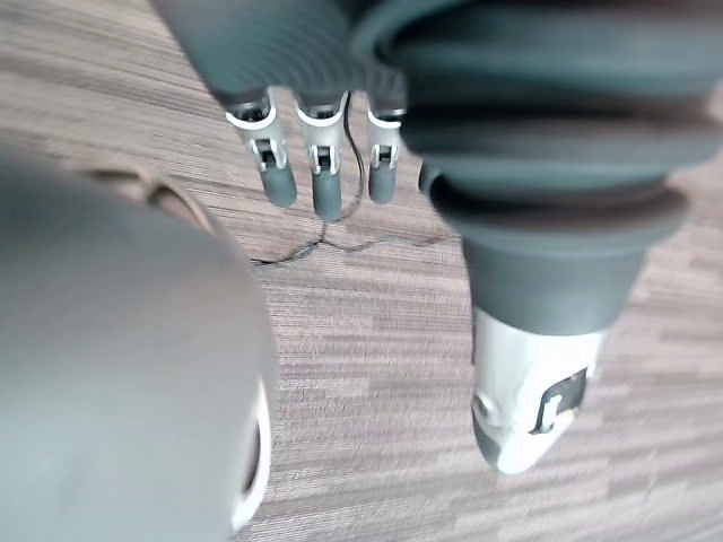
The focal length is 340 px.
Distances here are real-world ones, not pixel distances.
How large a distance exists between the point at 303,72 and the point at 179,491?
9.2 cm

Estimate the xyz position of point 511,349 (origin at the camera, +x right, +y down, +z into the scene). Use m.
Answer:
(0.031, 0.015, 0.073)

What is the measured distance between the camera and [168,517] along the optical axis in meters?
0.063

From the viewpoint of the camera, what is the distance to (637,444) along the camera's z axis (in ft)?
2.799

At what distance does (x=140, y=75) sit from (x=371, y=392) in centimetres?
63.1

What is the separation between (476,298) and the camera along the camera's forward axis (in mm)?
73

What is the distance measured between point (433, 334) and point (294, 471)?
34.3cm

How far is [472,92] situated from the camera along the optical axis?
47 millimetres

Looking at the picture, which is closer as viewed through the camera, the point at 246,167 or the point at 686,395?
the point at 246,167

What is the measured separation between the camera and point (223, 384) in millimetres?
75

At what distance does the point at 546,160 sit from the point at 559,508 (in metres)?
0.979

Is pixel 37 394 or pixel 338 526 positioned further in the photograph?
pixel 338 526

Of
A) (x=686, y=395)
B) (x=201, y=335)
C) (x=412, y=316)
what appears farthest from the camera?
(x=686, y=395)

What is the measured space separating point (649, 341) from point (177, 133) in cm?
115.0

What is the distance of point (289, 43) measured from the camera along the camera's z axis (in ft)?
0.222

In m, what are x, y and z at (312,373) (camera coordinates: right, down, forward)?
(-0.099, 0.156, 0.579)

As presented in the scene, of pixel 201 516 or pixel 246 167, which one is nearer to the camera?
pixel 201 516

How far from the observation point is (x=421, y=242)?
2.212 ft

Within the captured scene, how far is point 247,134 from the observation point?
0.462 feet

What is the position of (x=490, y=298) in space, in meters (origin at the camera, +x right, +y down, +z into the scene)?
(0.025, 0.003, 0.069)

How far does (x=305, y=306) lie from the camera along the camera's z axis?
0.582 m

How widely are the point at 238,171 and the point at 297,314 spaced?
253 millimetres

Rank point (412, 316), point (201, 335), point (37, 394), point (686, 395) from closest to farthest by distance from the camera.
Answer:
point (37, 394)
point (201, 335)
point (412, 316)
point (686, 395)
